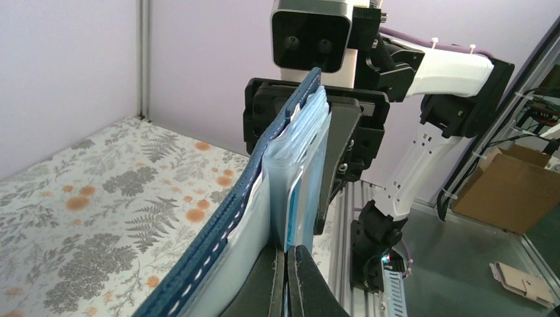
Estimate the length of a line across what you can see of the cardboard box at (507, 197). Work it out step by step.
True span ≈ 25.8 cm
Endpoints: (498, 226), (524, 147)
Span in pixels = √((524 − 498)² + (226 − 147)²) = 83 px
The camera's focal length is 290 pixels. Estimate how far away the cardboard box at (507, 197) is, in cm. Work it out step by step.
Distance = focal length × true span / span in pixels = 290 × 25.8 / 83 = 90.1 cm
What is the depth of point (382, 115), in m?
0.200
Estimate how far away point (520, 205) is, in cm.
84.4
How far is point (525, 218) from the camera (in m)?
0.862
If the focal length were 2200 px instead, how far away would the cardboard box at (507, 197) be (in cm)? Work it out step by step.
Distance = focal length × true span / span in pixels = 2200 × 25.8 / 83 = 683.9 cm
